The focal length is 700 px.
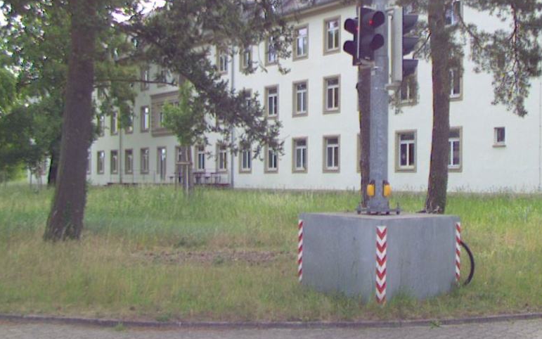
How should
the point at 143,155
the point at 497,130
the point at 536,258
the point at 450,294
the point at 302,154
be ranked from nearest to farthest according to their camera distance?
the point at 450,294
the point at 536,258
the point at 497,130
the point at 302,154
the point at 143,155

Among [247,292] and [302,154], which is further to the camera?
[302,154]

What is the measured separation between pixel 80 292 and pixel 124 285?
53 cm

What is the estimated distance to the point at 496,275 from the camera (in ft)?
30.7

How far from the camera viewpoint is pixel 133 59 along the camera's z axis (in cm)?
1351

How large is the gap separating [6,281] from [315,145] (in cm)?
3495

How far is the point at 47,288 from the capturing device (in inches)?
333

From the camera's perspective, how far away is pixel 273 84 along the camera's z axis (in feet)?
154

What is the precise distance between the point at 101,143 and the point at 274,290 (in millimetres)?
61306

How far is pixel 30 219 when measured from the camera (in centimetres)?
1543

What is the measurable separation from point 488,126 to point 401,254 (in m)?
27.7

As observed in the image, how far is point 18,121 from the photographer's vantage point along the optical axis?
54.0 metres

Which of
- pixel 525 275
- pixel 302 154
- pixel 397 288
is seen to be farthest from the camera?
pixel 302 154

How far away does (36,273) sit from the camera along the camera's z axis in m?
9.76

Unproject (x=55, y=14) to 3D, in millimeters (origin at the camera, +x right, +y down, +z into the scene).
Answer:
(-2936, -2037, 9670)

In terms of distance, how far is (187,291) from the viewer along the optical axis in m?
8.19

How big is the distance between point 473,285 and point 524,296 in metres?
0.80

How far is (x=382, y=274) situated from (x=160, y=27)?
25.2 ft

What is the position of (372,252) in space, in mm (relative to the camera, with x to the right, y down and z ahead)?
(1133, 878, 7639)

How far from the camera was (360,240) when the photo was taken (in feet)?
25.5

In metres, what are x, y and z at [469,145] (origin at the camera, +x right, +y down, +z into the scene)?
(9.93, -1.12, 34.50)

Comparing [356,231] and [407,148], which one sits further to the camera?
[407,148]
